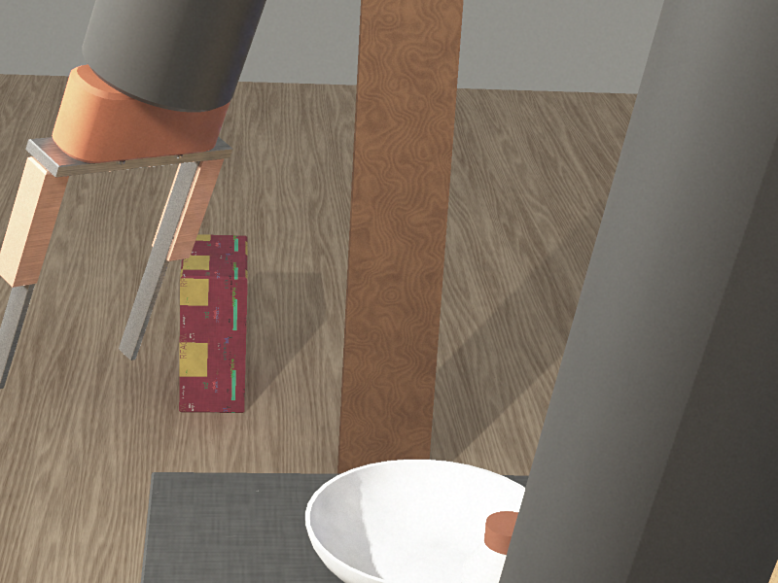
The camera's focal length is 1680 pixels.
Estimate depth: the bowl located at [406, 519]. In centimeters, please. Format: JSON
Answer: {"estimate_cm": 120.9}
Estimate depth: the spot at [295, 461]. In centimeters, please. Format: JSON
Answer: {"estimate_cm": 320.0}
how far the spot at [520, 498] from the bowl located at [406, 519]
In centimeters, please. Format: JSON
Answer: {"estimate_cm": 8.4}
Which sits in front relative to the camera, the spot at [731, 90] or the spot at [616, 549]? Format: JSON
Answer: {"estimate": "spot at [731, 90]"}
